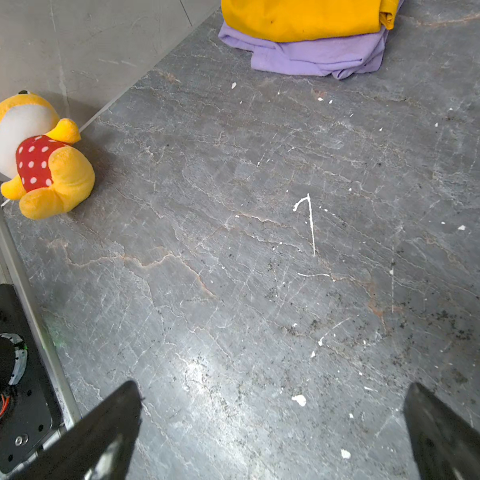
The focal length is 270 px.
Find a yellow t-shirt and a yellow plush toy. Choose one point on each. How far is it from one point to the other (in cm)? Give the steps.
Yellow t-shirt: pixel (278, 21), depth ≈ 32.1 cm
Yellow plush toy: pixel (25, 139), depth ≈ 35.0 cm
Difference in the image plane ≈ 35.2 cm
Depth difference = 35.0 - 32.1 = 2.9 cm
Straight-line distance = √(difference in the image plane² + depth difference²) = √(35.2² + 2.9²) = 35.3 cm
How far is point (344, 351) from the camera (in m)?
0.249
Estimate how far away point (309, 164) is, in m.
0.317
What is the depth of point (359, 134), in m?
0.314
